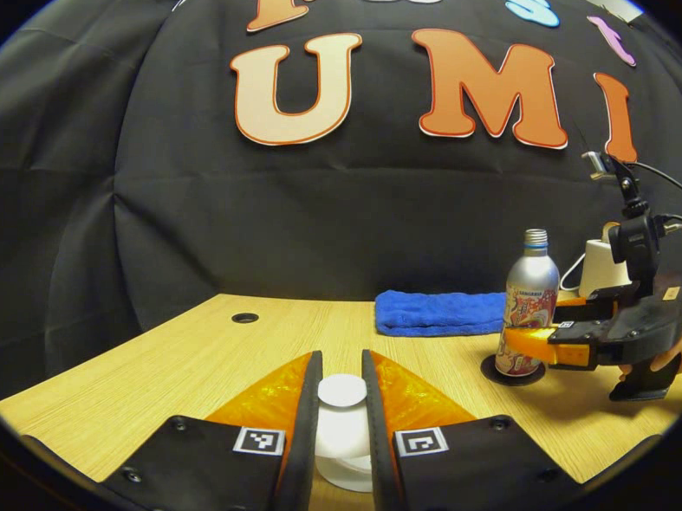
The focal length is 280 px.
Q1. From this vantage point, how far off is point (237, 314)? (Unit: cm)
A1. It's roughly 49.7 centimetres from the lens.

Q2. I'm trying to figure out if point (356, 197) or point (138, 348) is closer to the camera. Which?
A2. Point (138, 348) is nearer the lens.

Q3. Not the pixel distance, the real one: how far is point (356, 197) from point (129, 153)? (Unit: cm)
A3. I'd say 52.9 centimetres.

